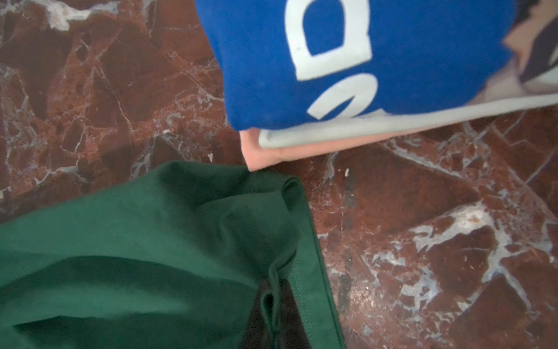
Prompt: How far must the end effector move forward until its tips are level with the peach t-shirt at (272,154)?
Response: Estimated 5.5 centimetres.

Prompt: how much do i slide the jaws over and up or down so they're lined up on the peach t-shirt at (272,154)
Response: The move is 0.2 centimetres to the right and 4.3 centimetres up.

